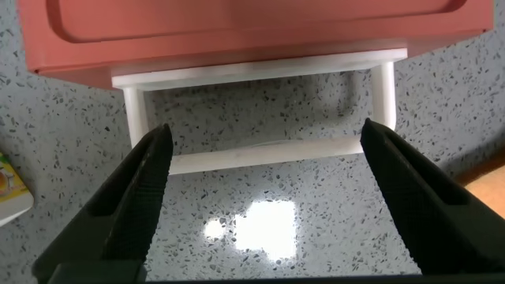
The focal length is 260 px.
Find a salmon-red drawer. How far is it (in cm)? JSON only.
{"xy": [95, 39], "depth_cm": 10.0}
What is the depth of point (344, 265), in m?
0.196
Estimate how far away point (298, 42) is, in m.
0.102
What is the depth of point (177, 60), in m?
0.106
